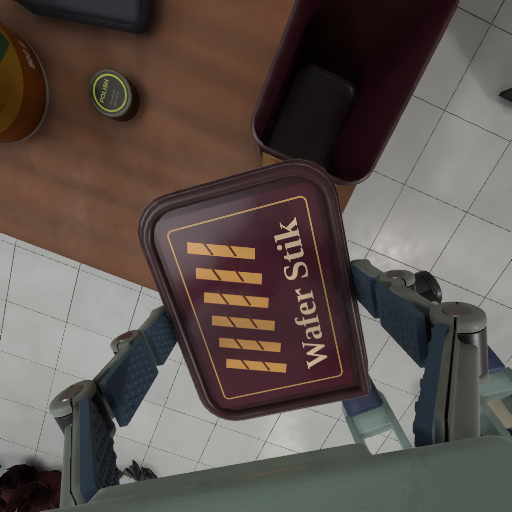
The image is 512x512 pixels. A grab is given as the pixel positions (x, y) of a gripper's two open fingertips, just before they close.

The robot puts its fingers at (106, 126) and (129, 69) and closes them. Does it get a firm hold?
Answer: Yes

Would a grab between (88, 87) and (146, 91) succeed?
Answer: Yes

